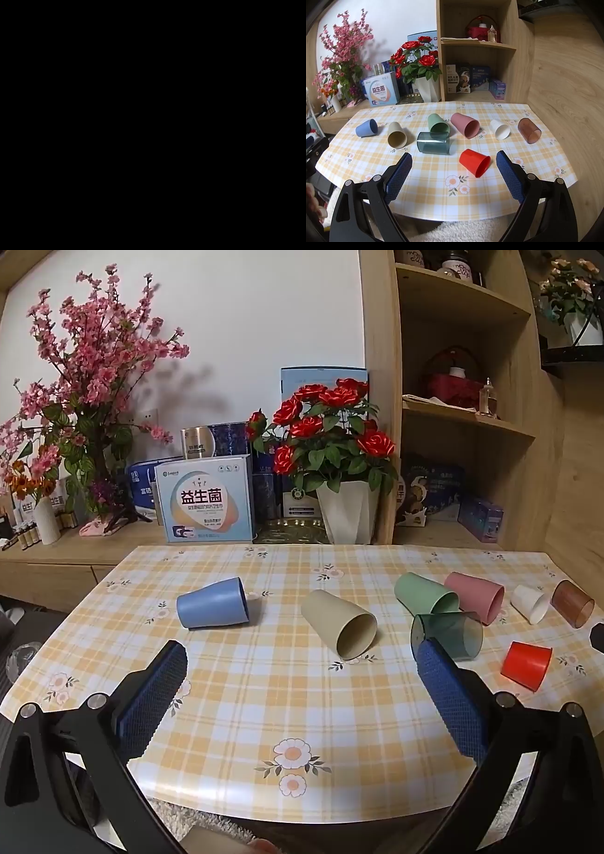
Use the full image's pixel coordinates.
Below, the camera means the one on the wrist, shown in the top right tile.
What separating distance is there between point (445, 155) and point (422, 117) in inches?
10.50

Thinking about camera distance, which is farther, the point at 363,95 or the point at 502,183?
the point at 363,95

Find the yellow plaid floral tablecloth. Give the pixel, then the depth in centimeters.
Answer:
(436, 195), 24.5 centimeters

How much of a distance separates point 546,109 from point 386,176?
659 millimetres

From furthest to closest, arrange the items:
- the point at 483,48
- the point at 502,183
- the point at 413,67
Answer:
the point at 483,48, the point at 413,67, the point at 502,183

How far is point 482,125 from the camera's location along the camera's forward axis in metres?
0.476

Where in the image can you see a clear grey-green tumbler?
(433,143)

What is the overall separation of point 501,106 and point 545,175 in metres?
0.457

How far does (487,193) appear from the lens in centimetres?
24.3

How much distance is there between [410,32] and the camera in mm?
690

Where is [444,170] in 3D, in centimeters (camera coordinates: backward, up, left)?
(-31.0, -13.2, 2.6)

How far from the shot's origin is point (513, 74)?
1.856 ft

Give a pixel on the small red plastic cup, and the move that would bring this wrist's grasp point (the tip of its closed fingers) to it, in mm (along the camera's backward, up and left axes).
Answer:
(474,162), offset (-136, -58, -52)

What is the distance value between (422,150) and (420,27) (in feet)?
3.092

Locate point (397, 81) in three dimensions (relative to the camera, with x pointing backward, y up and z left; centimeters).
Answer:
(-78.3, 32.6, 42.7)

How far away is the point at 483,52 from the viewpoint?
0.776m

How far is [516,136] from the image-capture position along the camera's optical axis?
40.9cm

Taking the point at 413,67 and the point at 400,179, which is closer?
the point at 400,179

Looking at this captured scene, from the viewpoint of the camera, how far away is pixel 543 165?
280 millimetres

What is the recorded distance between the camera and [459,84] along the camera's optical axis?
809 millimetres
